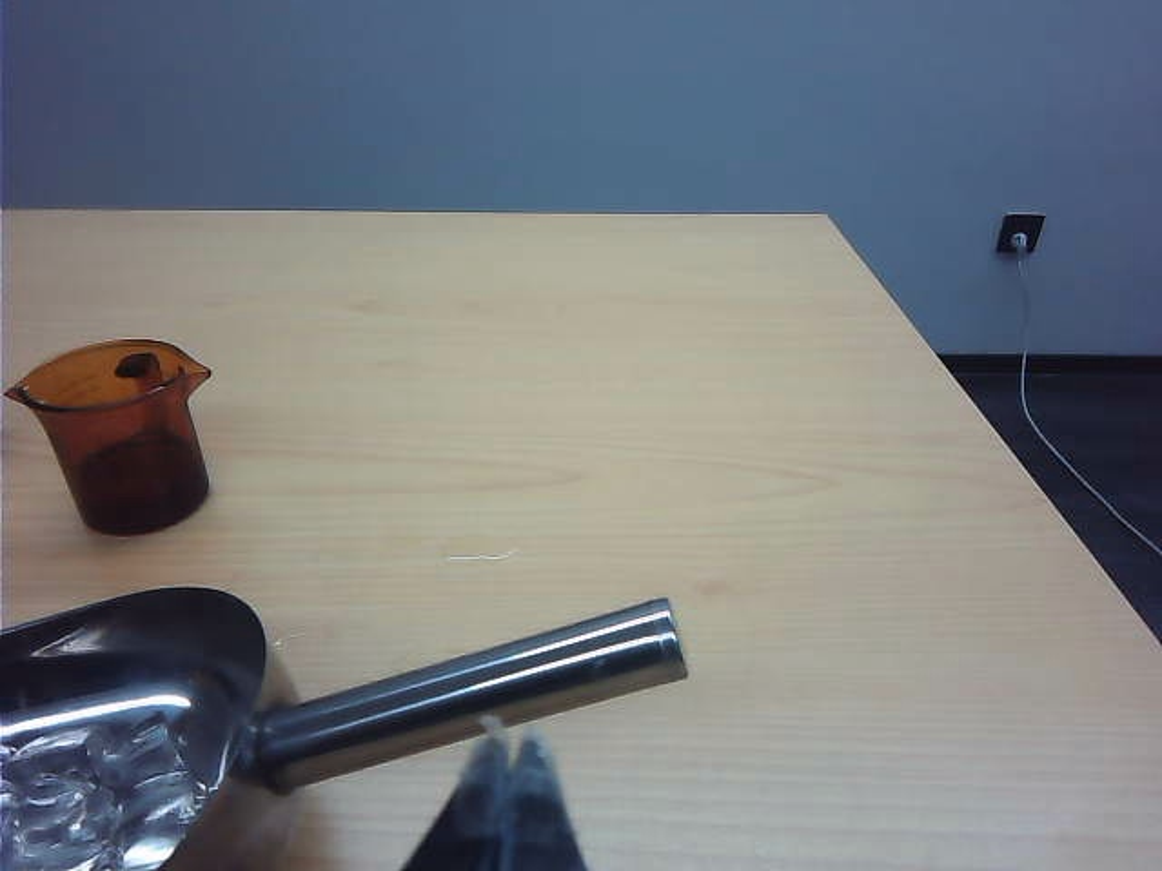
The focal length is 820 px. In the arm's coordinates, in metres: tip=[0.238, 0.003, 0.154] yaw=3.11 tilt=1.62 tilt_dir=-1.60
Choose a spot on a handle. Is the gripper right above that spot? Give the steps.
Handle: at (623, 652)
Where the gripper would land: below the picture
Gap right in the picture ≈ 0.015 m
Gap up in the picture ≈ 0.070 m
Picture right, in the arm's axes = (cos(yaw), sin(yaw)) = (cos(3.11), sin(3.11)) = (-1.000, 0.032)
Picture up, in the arm's axes = (-sin(yaw), cos(yaw)) = (-0.032, -1.000)
Move = gap right × picture right + gap up × picture up = 0.015 × (-1.000, 0.032) + 0.070 × (-0.032, -1.000) = (-0.017, -0.070) m
New position = tip + move = (0.238, 0.003) + (-0.017, -0.070) = (0.221, -0.067) m
Distance to move = √((-0.017)² + (-0.070)²) = 0.072 m
Lined up (within 0.02 m)? 0.072 ≥ 0.02, so no
